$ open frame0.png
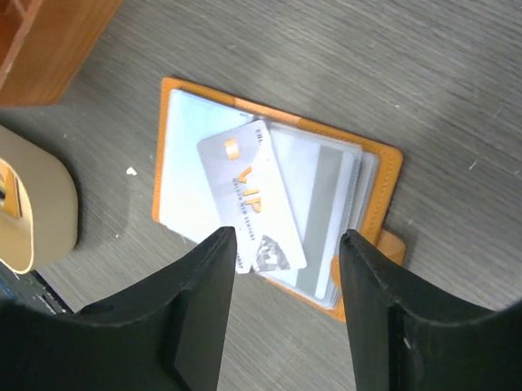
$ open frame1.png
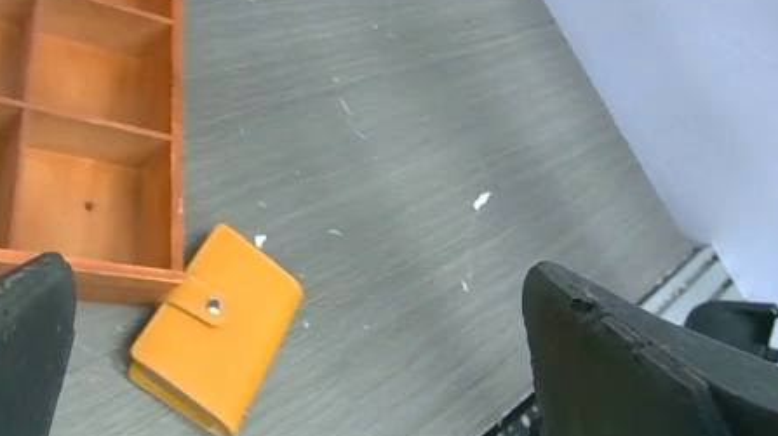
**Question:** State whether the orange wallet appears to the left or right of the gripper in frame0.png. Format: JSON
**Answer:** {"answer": "right"}

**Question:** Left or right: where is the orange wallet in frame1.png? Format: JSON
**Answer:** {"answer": "left"}

